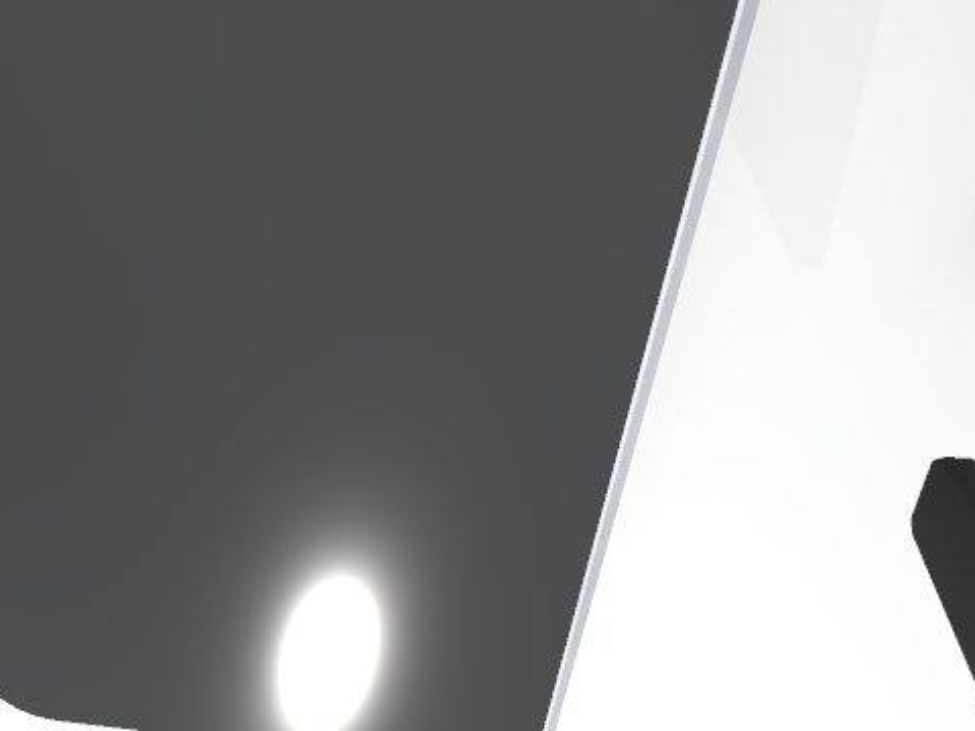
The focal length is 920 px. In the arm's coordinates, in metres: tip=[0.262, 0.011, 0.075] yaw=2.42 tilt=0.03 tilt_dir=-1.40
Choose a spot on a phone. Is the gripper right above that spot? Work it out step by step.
Phone: at (279, 331)
Where the gripper would land: (445, 402)
Gap right in the image ~ -0.016 m
Gap up in the image ~ 0.007 m
Image right, in the arm's axes = (cos(yaw), sin(yaw)) = (cos(2.42), sin(2.42)) = (-0.751, 0.661)
Image up, in the arm's axes = (-sin(yaw), cos(yaw)) = (-0.661, -0.751)
Move = gap right * image right + gap up * image up = -0.016 * (-0.751, 0.661) + 0.007 * (-0.661, -0.751) = (0.007, -0.016) m
New position = tip + move = (0.262, 0.011) + (0.007, -0.016) = (0.269, -0.005) m
Length of the move = sqrt(0.007**2 + (-0.016)**2) = 0.017 m
Lined up (within 0.02 m)? 0.017 < 0.02, so yes
